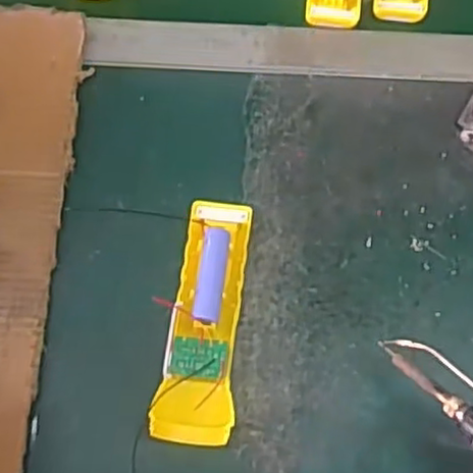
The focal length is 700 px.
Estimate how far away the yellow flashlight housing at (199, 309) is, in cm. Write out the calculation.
Endpoints: (209, 200), (188, 446)
Physical size ≈ 16.5 cm
Apparent size = sqrt((209 - 188)^2 + (446 - 200)^2) = 247 px
Depth = focal length * physical size / apparent size = 700 * 16.5 / 247 = 46.8 cm
